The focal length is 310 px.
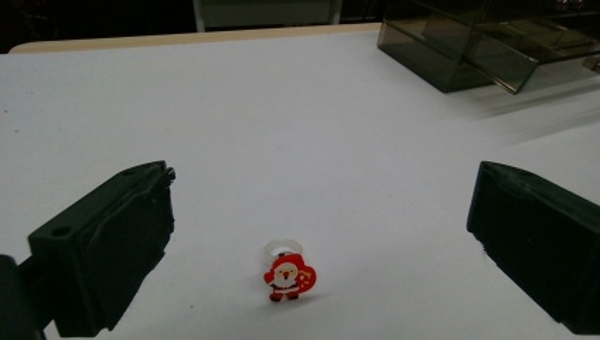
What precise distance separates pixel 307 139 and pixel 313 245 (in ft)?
0.328

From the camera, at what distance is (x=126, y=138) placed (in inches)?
9.28

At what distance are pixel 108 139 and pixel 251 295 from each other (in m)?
0.169

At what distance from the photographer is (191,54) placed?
348mm

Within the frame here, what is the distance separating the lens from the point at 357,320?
0.479 ft

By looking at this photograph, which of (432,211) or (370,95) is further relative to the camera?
(370,95)

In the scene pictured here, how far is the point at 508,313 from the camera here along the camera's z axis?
0.154 m

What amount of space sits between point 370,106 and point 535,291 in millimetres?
241

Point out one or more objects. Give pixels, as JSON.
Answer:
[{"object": "ring", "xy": [286, 268]}]

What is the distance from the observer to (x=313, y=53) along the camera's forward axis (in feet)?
1.262

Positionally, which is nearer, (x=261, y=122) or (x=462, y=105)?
(x=261, y=122)

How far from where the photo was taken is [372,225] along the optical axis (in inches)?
7.43

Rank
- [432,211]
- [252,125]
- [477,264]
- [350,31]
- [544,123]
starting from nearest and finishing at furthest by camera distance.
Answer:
[477,264] < [432,211] < [252,125] < [544,123] < [350,31]

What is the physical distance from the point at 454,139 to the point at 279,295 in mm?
203

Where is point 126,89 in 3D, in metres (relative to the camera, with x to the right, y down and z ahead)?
(-0.159, -0.074, 0.282)

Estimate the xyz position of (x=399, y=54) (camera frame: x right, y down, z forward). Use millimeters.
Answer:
(125, -141, 375)

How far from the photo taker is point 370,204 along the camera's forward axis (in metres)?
0.202

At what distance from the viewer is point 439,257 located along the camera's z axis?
17.5 cm
